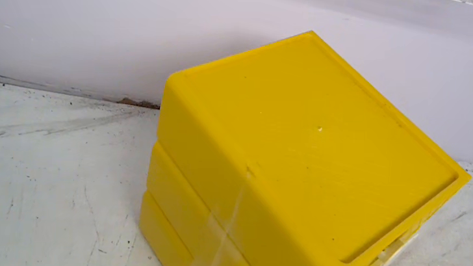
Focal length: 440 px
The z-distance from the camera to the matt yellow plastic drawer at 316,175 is 336 millimeters.
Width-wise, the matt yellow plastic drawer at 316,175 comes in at 205 millimeters.
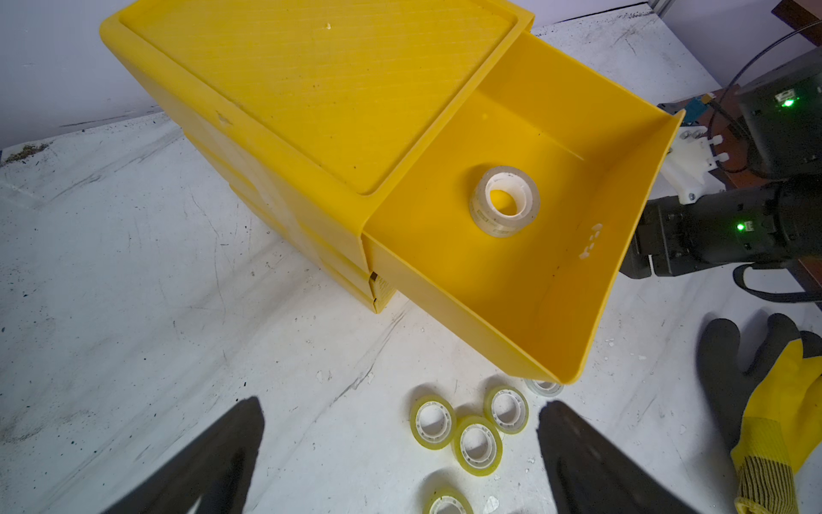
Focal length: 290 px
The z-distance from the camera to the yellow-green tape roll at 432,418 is 306 millimeters.
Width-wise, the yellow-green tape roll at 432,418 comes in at 46 millimeters.
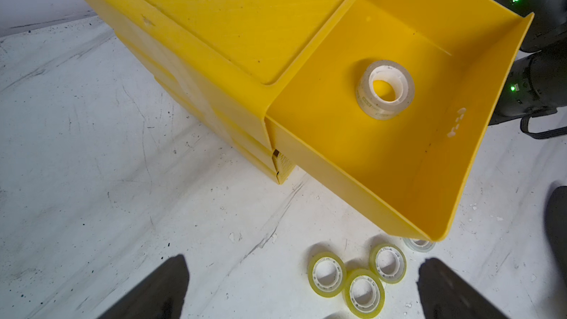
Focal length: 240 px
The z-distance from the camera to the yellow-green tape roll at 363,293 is 300 millimeters.
